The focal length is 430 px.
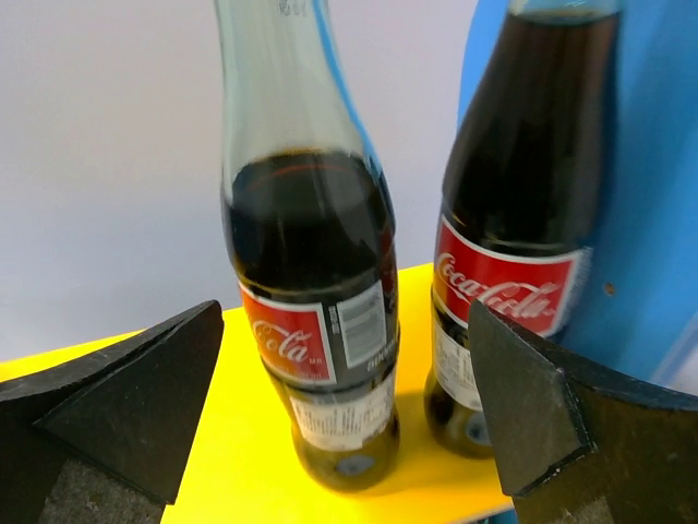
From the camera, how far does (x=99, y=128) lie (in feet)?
1.19

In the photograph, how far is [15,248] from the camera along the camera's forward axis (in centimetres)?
43.0

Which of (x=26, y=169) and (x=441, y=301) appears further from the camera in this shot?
(x=26, y=169)

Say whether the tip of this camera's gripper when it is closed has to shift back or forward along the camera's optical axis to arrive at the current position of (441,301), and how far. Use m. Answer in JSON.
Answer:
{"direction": "forward", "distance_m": 0.043}

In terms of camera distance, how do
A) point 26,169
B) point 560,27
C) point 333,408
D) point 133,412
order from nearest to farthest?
point 133,412 → point 560,27 → point 333,408 → point 26,169

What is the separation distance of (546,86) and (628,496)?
0.11m

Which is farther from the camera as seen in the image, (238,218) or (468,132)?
(468,132)

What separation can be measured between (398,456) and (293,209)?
20.0cm

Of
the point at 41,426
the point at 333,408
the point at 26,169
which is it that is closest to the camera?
the point at 41,426

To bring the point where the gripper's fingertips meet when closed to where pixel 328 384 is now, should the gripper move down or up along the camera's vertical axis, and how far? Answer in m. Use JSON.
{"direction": "down", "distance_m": 0.029}

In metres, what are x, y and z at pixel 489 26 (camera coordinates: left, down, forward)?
(-0.071, -0.127, 0.231)

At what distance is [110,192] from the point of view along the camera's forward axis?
15.90 inches

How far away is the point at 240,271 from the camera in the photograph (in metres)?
0.14

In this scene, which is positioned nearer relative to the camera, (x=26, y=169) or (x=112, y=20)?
(x=112, y=20)

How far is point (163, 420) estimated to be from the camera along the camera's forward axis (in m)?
0.10

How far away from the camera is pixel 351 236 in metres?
0.13

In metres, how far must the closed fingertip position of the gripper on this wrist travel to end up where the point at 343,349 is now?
0.01

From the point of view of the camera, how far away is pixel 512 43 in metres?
0.13

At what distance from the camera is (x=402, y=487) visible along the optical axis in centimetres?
24.9

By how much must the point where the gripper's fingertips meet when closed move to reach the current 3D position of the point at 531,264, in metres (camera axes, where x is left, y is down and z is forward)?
(-0.068, -0.017, 0.004)

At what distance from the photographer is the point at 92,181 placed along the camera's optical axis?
1.291 ft

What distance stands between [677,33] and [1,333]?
26.17 inches

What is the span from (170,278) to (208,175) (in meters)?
0.15

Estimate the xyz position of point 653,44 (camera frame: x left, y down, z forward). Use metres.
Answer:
(-0.098, -0.071, 0.140)

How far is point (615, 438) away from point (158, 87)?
1.272 feet

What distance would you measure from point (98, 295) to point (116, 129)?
21.3 cm

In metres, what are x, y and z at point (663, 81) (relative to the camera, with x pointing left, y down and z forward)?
(-0.102, -0.059, 0.141)
